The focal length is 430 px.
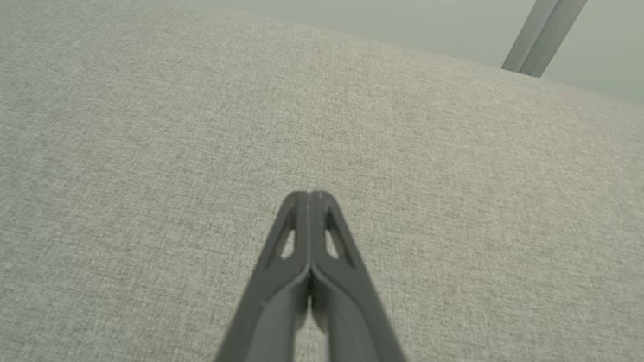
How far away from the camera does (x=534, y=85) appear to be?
0.396m

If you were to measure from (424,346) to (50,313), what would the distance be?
0.476 feet

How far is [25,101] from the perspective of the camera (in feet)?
0.755

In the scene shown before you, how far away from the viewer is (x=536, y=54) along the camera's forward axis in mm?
710

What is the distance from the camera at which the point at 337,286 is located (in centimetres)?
7.4

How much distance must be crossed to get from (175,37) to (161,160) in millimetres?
148

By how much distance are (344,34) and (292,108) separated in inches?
6.42

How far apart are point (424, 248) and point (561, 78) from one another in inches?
26.02

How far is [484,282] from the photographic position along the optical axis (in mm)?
201

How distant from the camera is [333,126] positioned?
0.870 feet

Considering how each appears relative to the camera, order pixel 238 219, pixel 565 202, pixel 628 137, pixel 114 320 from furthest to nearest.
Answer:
pixel 628 137 > pixel 565 202 > pixel 238 219 > pixel 114 320

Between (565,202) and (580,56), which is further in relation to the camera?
(580,56)

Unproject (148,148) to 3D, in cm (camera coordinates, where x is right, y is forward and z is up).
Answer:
(-9.3, 22.0, 1.8)

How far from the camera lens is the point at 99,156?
208 mm

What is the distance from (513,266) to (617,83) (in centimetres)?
68.2

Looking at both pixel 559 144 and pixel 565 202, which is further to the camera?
pixel 559 144

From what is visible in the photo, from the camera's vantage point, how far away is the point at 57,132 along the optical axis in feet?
0.706

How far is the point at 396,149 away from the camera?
0.853 feet

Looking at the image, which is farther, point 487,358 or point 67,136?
point 67,136

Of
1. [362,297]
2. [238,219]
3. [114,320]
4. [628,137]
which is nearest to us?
[362,297]

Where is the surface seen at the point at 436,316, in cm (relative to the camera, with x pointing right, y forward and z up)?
(4.9, 18.3, -5.7)

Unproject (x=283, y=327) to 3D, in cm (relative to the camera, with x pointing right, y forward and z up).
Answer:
(-0.6, 6.8, -2.4)

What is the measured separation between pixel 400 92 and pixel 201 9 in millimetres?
200
